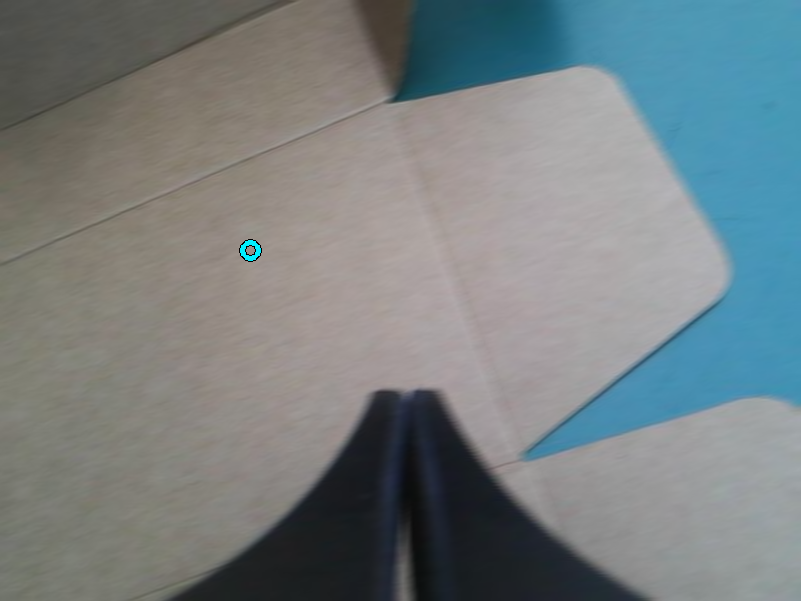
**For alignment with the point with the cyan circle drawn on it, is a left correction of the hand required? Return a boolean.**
True

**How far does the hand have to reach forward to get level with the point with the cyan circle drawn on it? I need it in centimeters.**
17.8 centimetres.

